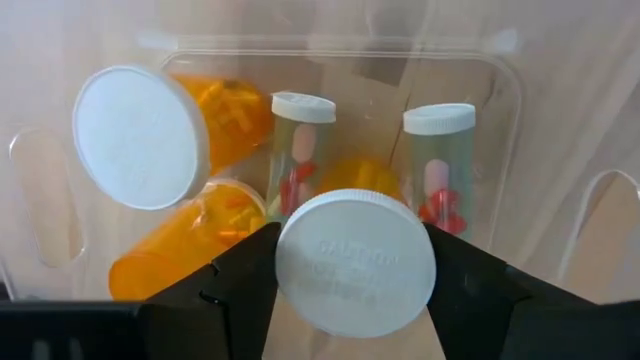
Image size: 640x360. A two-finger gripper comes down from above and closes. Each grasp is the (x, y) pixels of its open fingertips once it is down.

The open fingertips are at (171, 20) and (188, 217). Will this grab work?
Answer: Yes

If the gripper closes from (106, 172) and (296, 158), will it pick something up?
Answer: Yes

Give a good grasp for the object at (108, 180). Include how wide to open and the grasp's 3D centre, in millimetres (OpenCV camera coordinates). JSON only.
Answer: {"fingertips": [[151, 38], [216, 208]], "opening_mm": 70, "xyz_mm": [-54, -21, 129]}

